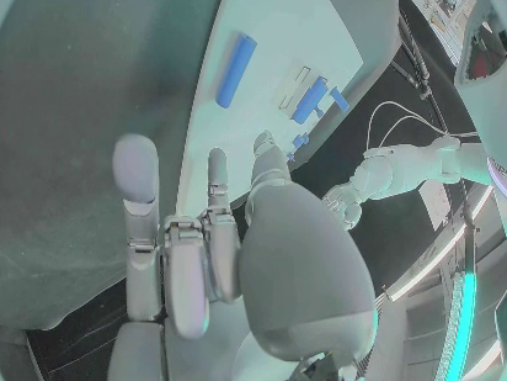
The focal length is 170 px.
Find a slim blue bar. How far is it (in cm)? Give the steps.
Pixel: (235, 70)
Endpoints: (222, 106), (248, 35)
Size in pixels = sqrt((248 - 222)^2 + (106 - 35)^2) = 76 px
Real size ≈ 4.9 cm
Distance = focal length * real size / size in pixels = 170 * 4.9 / 76 = 11.0 cm
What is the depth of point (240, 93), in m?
0.154
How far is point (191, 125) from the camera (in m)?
0.145
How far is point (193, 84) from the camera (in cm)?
11.7
